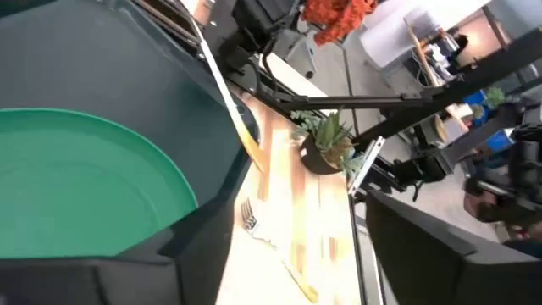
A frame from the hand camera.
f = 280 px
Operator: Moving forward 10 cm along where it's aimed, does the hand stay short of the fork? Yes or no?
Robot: Yes.
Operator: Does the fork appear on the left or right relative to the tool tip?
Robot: Relative to the end effector, the fork falls on the left.
